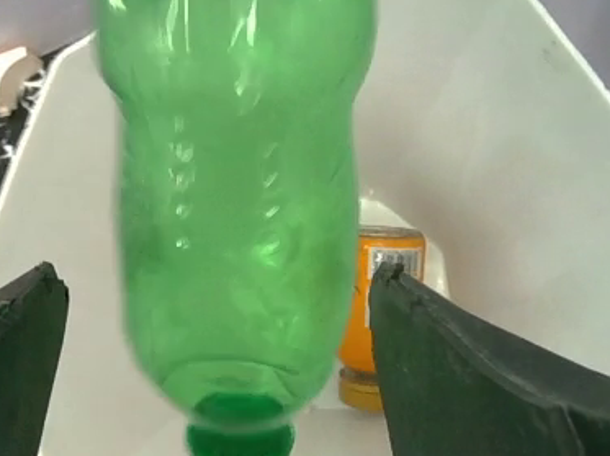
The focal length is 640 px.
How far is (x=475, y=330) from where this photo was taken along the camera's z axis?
10.6cm

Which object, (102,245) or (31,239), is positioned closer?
(31,239)

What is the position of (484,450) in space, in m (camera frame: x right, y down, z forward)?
(0.023, 0.029, 0.089)

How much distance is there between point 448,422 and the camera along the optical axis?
0.102m

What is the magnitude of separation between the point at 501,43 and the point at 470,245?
18.3 centimetres

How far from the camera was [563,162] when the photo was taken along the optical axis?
241 millimetres

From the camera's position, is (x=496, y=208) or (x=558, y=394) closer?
(x=558, y=394)

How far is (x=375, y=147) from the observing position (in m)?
0.381

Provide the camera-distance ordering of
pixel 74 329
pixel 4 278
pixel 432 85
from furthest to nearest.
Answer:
pixel 432 85
pixel 74 329
pixel 4 278

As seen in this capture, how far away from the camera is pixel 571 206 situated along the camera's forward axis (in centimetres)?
24.6

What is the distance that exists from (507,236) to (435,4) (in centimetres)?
13.6

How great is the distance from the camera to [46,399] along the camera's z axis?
0.130 metres

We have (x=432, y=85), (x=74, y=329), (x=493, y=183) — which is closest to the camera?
(x=74, y=329)

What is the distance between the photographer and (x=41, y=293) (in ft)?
0.407

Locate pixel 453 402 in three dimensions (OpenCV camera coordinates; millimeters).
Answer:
(22, 26, 100)

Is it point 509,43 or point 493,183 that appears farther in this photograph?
point 493,183

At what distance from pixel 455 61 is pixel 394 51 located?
0.026 m

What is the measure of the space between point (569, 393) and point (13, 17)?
20.73 inches

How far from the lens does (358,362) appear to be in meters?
0.409

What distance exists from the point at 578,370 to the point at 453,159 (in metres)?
0.256

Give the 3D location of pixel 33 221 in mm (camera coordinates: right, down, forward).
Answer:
(-101, -2, 228)

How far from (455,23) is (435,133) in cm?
9.5

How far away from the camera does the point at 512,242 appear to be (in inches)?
12.63
